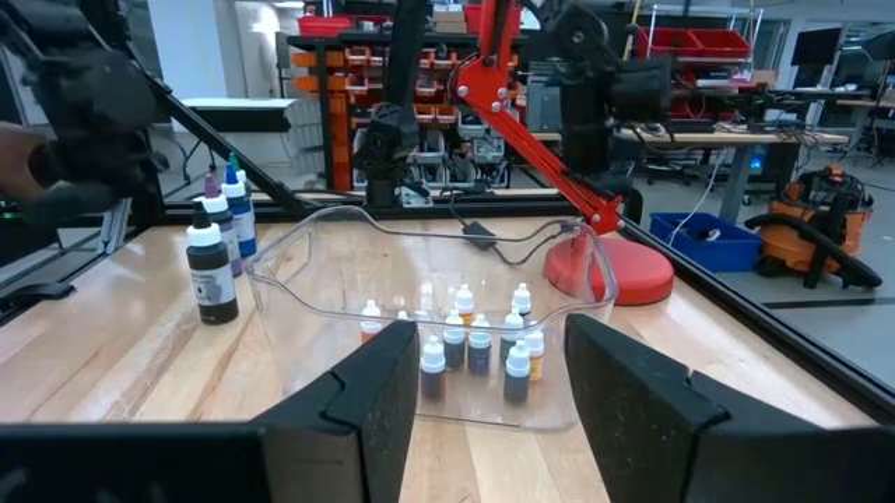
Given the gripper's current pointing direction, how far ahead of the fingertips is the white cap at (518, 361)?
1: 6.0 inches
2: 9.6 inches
1: 6.0 inches
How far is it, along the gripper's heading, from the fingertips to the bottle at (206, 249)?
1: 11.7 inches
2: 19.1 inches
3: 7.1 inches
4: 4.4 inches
1: 11.7 inches
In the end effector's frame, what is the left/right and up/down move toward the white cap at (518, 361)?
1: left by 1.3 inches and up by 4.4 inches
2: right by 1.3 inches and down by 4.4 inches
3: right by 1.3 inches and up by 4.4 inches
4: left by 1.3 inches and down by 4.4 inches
2: right by 1.3 inches and down by 4.4 inches
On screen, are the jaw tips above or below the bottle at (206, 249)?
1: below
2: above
1: below
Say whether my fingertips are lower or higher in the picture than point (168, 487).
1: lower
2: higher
2: higher
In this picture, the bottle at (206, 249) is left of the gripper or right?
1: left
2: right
1: left
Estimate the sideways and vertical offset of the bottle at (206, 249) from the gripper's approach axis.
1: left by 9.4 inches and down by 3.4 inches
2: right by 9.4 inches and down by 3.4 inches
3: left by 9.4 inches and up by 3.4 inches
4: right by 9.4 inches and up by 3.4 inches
1: left by 9.4 inches and down by 3.4 inches
